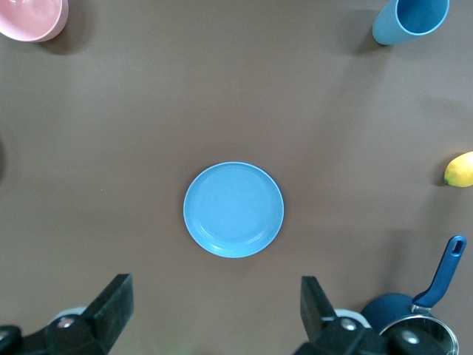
Say the depth of the blue plate. Measure in cm. Digits only.
58.3

How wide is the blue plate, so I know how far to open the claw? Measure in cm. Digits only.
20.0

Could you estimate how far the pink dish is from the camera? Measure in cm. Digits only.
51.7

